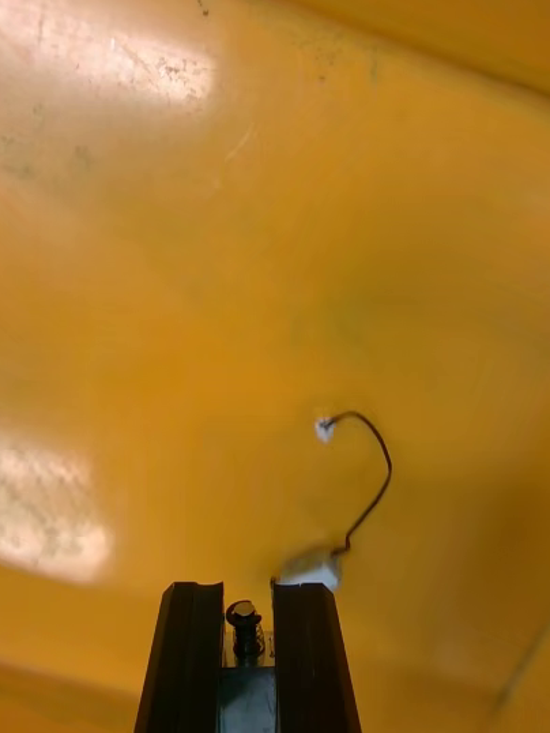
what is distance of the surface at column 193, row 571 to the camera
A rough figure will do. Reply in plain English.
Estimated at 21 centimeters.
The surface at column 106, row 575 is how far from the camera? A rough figure will do. Reply in plain English.
Estimated at 21 centimeters.
Is the surface at column 177, row 127 farther from the camera than the surface at column 33, row 613?
no
What distance separates the surface at column 147, row 19 from the camera? A rough figure will do. Reply in plain English.
Its depth is about 15 centimeters.
What is the distance between the camera and the surface at column 398, row 359? A rough figure will do. Reply in plain English.
It's roughly 18 centimeters from the lens.
What depth would a depth sensor at the camera report for the surface at column 309, row 286? A rough figure will do. Reply in plain English.
The depth is 18 centimeters.
